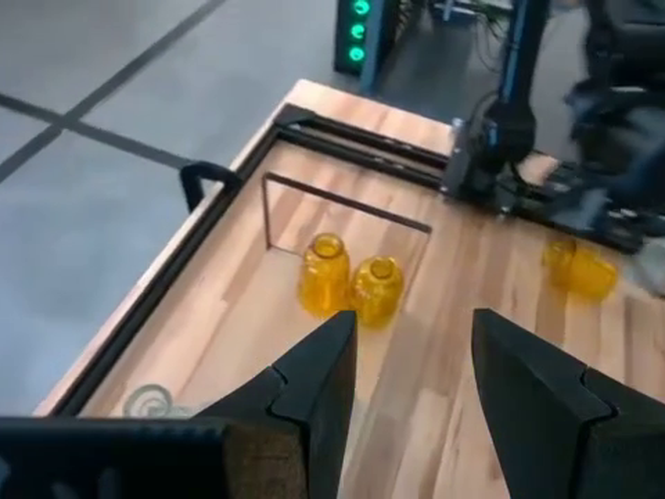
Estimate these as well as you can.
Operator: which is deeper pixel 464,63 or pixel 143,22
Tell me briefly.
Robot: Farther: pixel 143,22
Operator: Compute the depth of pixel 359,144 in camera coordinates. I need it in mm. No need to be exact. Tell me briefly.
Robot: I'd say 820 millimetres.
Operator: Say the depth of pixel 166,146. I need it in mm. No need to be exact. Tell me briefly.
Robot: 2042 millimetres or so.
